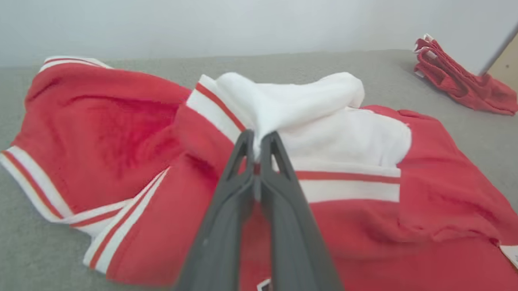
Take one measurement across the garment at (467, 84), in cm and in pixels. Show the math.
True size ≈ 19.7 cm
Edge pixels: (414, 50), (514, 114)
Size in the image = √((514 - 414)² + (114 - 50)²) = 119 px
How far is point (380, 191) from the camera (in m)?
0.127
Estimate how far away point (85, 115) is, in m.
0.197
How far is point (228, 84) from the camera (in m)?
0.126
